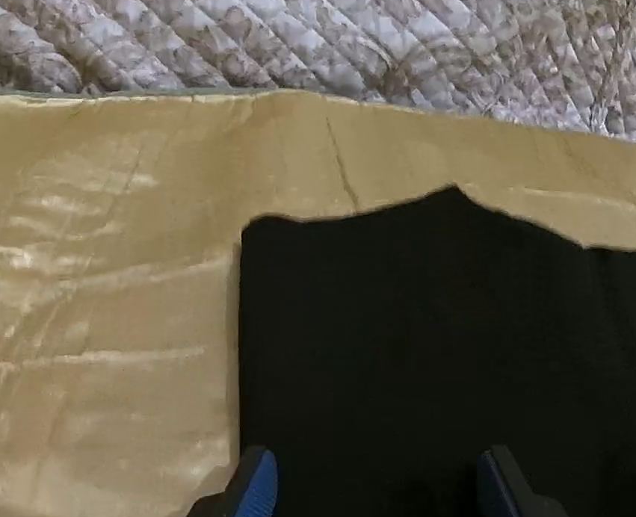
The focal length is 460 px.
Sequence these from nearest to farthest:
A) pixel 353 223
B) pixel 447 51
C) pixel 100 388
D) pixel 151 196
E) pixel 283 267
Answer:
pixel 100 388, pixel 283 267, pixel 353 223, pixel 151 196, pixel 447 51

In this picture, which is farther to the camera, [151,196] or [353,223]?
[151,196]

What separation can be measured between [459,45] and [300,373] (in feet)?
1.387

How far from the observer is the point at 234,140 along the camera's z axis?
0.335m

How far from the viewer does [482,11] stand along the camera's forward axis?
1.365 feet

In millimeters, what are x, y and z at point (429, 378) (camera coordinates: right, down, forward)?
(37, 40, 146)

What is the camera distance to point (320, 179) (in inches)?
11.12

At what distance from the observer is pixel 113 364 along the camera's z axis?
155 mm

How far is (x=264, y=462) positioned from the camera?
10.7 centimetres

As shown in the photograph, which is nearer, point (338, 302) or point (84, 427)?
point (84, 427)

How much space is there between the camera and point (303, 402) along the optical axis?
0.136m

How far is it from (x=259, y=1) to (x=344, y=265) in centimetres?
35.1

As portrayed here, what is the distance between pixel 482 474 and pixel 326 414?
51 millimetres

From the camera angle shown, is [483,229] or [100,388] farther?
[483,229]

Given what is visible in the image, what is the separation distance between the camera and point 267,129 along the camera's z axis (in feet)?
1.144

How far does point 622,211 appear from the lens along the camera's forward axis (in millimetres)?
301

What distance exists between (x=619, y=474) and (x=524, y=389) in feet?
0.161

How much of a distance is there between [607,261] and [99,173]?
1.045 ft

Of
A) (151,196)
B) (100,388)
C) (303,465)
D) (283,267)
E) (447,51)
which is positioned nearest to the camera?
(303,465)

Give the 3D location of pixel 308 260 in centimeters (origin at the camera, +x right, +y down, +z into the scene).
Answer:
(-0.4, 0.1, 18.9)

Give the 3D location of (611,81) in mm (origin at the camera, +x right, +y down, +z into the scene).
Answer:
(373, -253, 485)

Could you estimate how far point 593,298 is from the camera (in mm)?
189

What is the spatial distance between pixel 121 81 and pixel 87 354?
351mm
